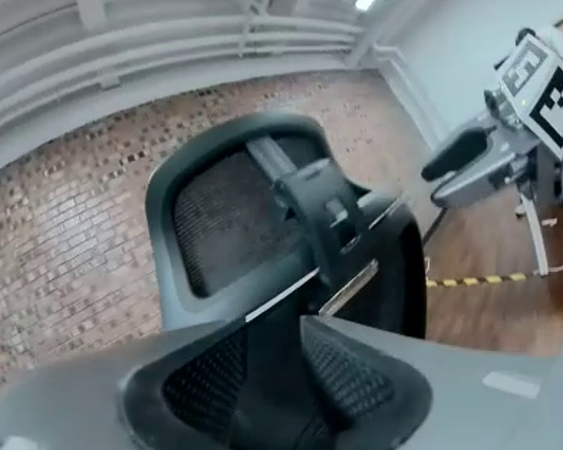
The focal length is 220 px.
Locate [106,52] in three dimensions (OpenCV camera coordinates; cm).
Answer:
(-118.1, -116.1, 95.5)

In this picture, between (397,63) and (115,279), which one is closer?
(115,279)

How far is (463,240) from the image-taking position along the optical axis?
70.90 inches

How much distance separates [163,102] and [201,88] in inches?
13.95

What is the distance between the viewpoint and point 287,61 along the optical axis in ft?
6.50

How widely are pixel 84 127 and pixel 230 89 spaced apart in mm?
1203

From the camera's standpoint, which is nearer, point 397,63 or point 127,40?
point 127,40

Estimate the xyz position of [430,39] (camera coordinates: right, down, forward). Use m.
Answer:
(1.915, -2.317, 1.885)

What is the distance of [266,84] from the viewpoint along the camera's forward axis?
71.34 inches

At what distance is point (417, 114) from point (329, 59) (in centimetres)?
148.8

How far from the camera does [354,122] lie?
2157 millimetres

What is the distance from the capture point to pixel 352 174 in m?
1.96

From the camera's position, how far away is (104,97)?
3.917 ft

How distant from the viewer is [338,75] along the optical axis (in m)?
2.29

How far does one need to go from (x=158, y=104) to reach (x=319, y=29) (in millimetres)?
1795

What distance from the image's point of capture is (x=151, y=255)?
118.0 centimetres

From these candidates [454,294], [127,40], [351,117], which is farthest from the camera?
[351,117]

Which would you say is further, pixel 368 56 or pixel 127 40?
pixel 368 56

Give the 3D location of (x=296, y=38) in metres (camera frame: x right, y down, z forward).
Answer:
(0.156, -1.759, 1.637)

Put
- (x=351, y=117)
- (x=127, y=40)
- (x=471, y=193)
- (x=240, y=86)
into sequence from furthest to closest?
(x=351, y=117), (x=240, y=86), (x=127, y=40), (x=471, y=193)

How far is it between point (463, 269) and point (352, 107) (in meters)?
1.99

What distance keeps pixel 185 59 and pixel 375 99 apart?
231.6 cm

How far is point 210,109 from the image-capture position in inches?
60.24
